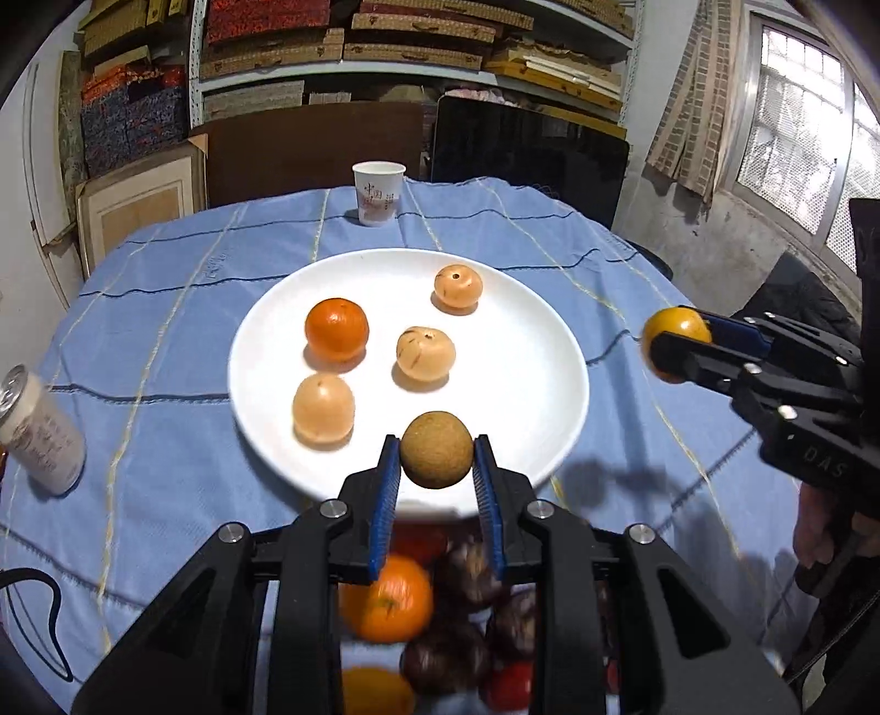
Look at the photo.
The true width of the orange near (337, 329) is 1.8 inches.
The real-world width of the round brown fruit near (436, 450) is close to 1.0 inches.
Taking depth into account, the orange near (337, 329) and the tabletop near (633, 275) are 16.7 inches apart.
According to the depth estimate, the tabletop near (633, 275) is 16.7 inches from the camera.
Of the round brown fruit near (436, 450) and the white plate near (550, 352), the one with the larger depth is the white plate.
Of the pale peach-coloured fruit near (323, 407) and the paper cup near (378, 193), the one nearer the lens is the pale peach-coloured fruit.
